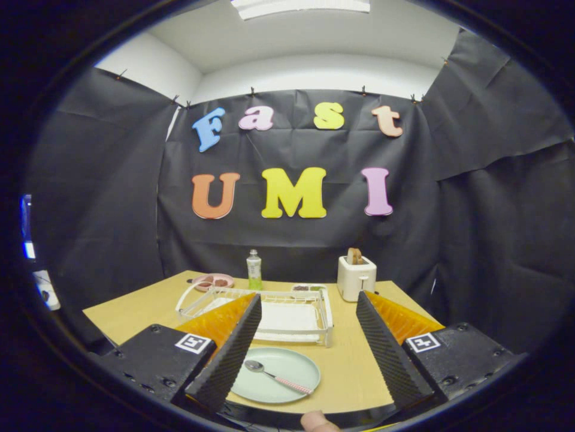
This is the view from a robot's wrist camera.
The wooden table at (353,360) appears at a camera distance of 286 mm.
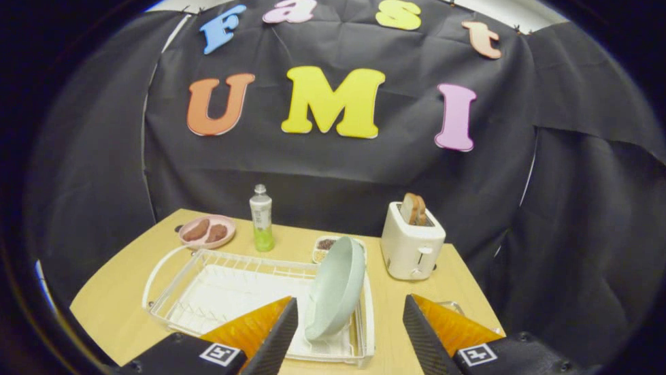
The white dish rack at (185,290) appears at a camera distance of 371 mm.
